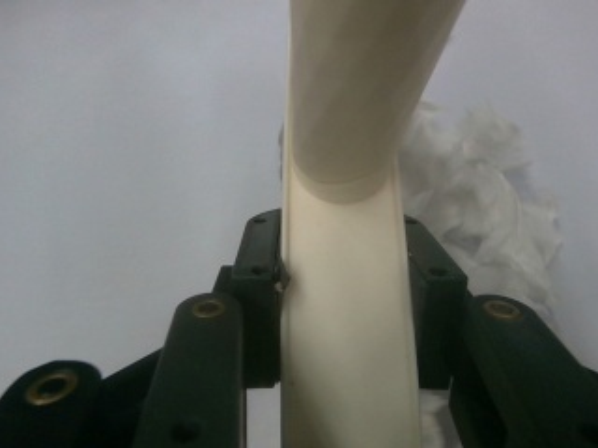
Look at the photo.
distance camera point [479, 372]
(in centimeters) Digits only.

6.8

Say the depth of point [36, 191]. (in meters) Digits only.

0.199

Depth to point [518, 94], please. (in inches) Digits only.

7.8

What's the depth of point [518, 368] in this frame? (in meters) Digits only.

0.058

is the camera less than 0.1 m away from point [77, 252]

no

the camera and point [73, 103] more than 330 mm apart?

no

